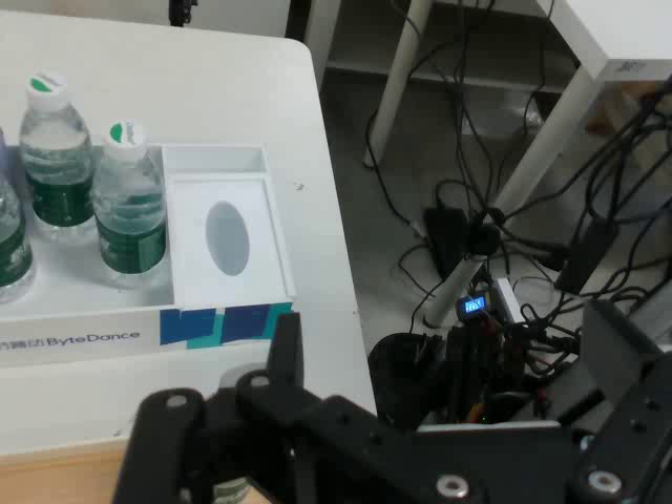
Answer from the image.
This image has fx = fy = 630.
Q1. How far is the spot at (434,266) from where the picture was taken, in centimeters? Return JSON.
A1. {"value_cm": 186}

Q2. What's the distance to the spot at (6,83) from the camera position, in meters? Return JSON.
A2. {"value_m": 0.77}

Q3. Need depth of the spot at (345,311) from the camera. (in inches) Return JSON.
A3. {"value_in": 27}

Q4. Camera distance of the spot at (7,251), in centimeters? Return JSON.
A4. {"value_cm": 54}

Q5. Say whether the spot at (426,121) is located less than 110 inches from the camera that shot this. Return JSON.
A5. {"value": true}

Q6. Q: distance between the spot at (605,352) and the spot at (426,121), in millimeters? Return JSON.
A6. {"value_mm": 2157}

